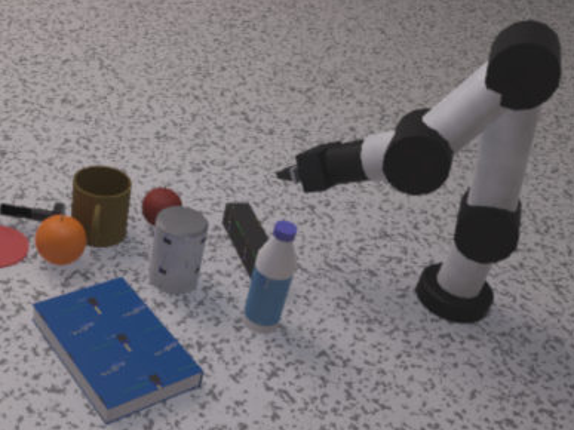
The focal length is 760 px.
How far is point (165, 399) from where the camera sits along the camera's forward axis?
0.92 metres

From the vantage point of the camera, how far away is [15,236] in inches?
43.75

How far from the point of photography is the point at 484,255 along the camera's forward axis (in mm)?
1123

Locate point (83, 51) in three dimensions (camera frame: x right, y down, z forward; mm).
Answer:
(-458, -370, 1708)

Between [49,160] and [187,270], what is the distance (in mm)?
406

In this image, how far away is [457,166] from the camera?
1612 mm

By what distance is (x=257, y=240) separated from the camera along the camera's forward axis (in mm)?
1175

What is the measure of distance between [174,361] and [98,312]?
128 millimetres

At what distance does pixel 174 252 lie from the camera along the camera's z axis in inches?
41.12

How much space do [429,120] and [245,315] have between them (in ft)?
1.16

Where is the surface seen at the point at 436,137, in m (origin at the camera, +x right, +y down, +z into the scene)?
(0.185, -0.096, 1.010)

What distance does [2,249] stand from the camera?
3.540ft

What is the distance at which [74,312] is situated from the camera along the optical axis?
3.193 ft

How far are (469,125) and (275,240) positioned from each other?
28.4cm

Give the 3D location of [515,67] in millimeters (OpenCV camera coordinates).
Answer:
(271, -176, 988)

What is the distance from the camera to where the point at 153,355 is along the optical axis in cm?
94.3

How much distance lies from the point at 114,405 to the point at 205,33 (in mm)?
1267
